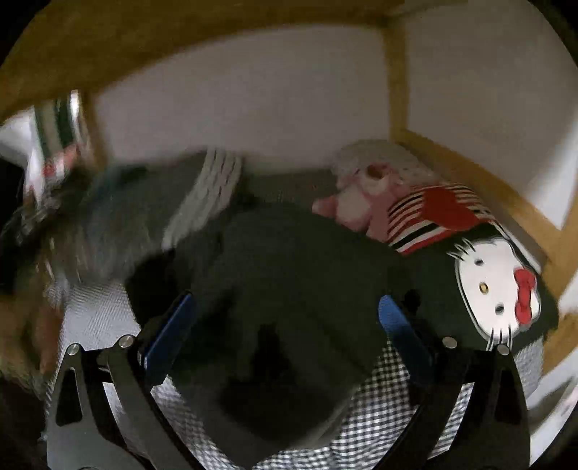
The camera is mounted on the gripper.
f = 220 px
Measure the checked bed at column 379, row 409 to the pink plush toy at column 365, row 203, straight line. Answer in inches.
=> Roughly 23 inches.
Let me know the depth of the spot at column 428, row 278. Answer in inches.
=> Roughly 17 inches.
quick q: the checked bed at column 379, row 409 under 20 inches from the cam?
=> Yes.
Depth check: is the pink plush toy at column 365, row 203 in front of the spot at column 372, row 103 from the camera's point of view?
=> Yes.
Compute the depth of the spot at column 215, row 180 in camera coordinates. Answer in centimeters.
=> Roughly 101 centimeters.
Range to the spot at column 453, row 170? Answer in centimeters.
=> Roughly 68 centimeters.
